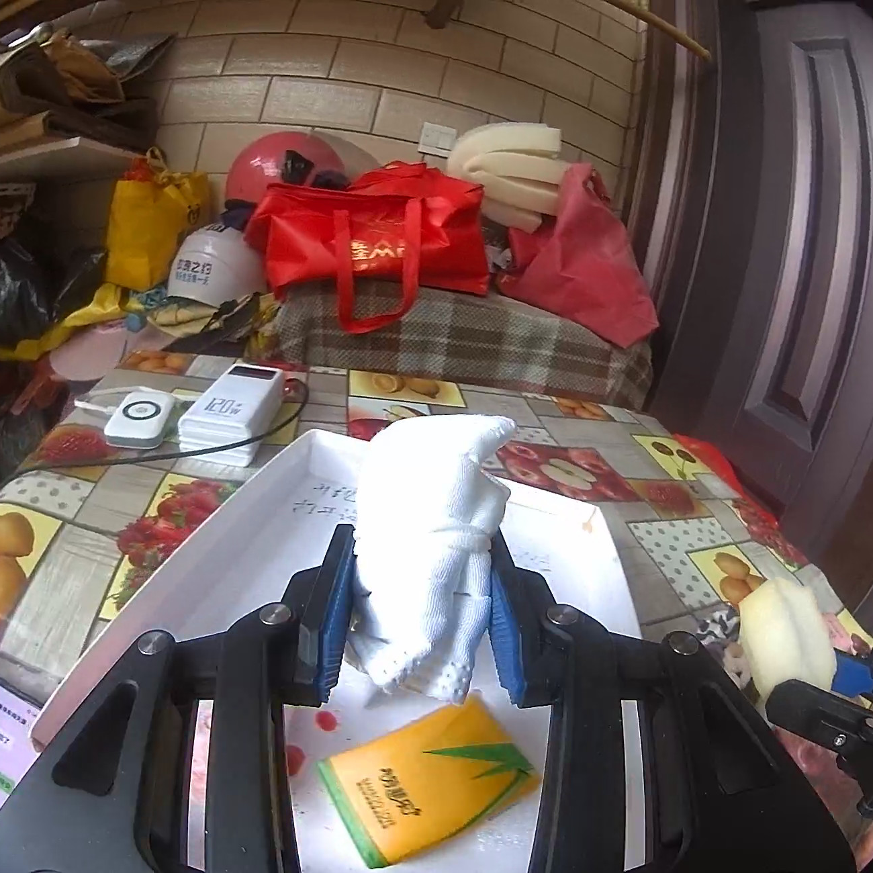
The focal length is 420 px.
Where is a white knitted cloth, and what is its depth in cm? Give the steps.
Location: (434, 524)
Edge pixels: (354, 547), (490, 560)
Size in pixels = √((490 - 354)² + (560 - 547)²) = 137 px
Physical size ≈ 3.3 cm
Distance from the camera = focal length · physical size / size in pixels = 420 · 3.3 / 137 = 10.1 cm
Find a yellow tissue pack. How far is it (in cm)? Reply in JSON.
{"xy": [428, 786], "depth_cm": 10.7}
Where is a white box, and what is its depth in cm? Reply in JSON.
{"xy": [260, 538], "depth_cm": 25.8}
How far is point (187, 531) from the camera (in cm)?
25.0
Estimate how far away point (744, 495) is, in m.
0.666
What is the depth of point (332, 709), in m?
0.164
